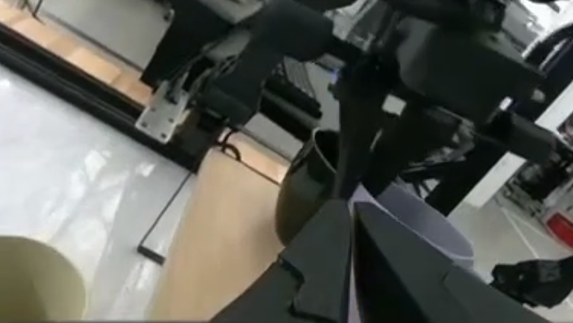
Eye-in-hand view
Work out how much the end effector should move sideways and vertically to point at the cup at (8, 282). Roughly is fine. Answer in a sentence.
The sideways and vertical offset from the gripper's axis to the cup at (8, 282) is 19 centimeters to the left and 13 centimeters down.

left or right of the jaws: the black mug at (307, 182)
Answer in a sentence.
The side of the gripper that the black mug at (307, 182) is on is the left.

Need depth of the black mug at (307, 182) from the camera. Roughly is fine. Answer in a sentence.
The black mug at (307, 182) sits 40 centimeters from the camera.

i need the depth for the cup at (8, 282)
Roughly is fine. Answer in a sentence.
The cup at (8, 282) lies at roughly 30 centimeters from the camera.

